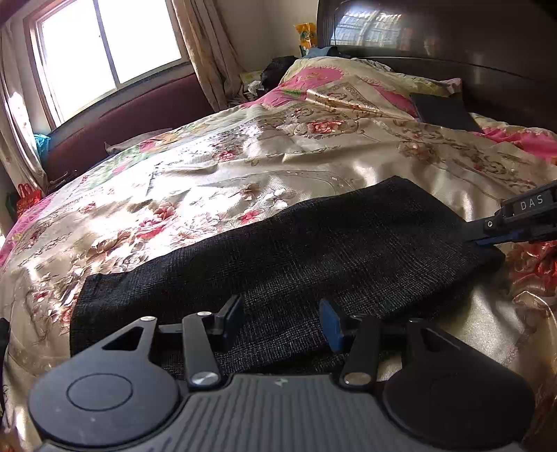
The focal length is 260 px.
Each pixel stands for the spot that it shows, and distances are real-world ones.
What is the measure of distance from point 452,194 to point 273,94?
799 mm

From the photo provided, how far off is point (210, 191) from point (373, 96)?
50.8 centimetres

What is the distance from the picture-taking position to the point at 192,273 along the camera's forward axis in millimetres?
235

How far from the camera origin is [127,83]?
163.7 cm

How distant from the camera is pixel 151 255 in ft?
1.106

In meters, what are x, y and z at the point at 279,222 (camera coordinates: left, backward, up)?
(0.003, -0.272, 0.022)

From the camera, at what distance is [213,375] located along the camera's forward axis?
6.2 cm

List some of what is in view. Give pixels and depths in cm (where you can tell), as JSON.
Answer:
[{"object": "dark wooden headboard", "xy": [453, 38]}, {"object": "floral bedspread", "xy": [209, 174], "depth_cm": 52.8}, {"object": "dark flat case", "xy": [444, 111], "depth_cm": 49.9}, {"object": "window", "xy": [104, 52]}]

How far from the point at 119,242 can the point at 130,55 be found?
2.278 m

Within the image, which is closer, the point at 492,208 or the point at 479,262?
the point at 479,262

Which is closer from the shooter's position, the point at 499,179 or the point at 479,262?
the point at 479,262

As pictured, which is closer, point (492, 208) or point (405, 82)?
point (492, 208)

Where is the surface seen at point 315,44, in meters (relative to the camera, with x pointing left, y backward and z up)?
(-0.213, -1.287, 1.265)

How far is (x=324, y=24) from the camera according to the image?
1032 mm

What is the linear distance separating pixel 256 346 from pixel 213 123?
2.975 feet

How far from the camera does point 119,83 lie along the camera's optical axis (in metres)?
1.641

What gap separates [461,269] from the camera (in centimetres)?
18.5

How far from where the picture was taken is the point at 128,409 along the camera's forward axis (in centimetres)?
4.3
